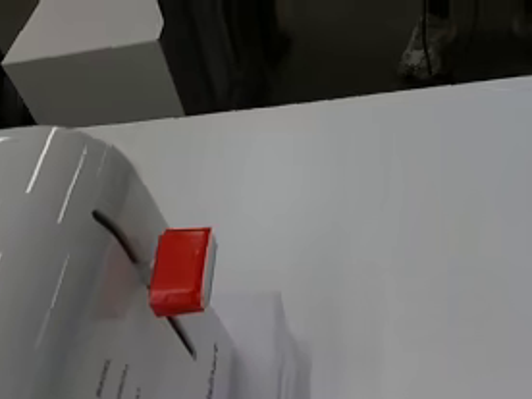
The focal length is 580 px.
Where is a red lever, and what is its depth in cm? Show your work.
Location: (184, 270)
Endpoints: (153, 268), (211, 274)
Size in the image = sqrt((211 - 153)**2 + (274 - 268)**2) = 58 px
Actual size ~ 2.2 cm
Depth = focal length * actual size / size in the image = 580 * 2.2 / 58 = 22.0 cm
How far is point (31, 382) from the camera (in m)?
0.16
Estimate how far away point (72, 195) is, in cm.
20.0
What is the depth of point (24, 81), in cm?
137.7
